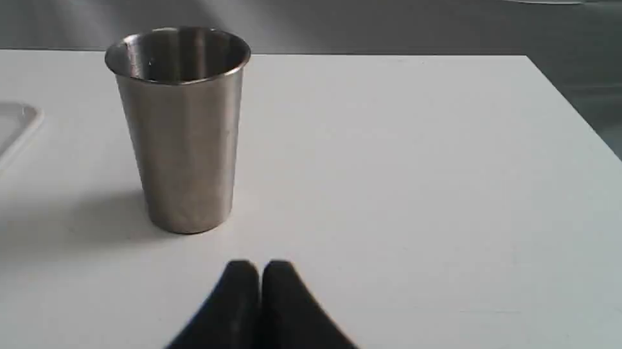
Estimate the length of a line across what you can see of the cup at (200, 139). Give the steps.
Real span ≈ 14.0 cm
Edge pixels: (169, 27), (224, 220)
Apparent span = √((224 − 169)² + (220 − 27)²) = 201 px
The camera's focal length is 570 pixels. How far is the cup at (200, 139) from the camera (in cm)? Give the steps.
Distance from the camera = focal length × real span ÷ apparent span = 570 × 14.0 ÷ 201 = 39.7 cm
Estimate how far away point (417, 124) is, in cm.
55.8
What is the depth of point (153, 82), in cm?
32.6
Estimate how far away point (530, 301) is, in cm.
36.5
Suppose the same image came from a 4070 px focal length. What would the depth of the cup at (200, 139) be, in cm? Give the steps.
Distance from the camera = focal length × real span ÷ apparent span = 4070 × 14.0 ÷ 201 = 283.5 cm
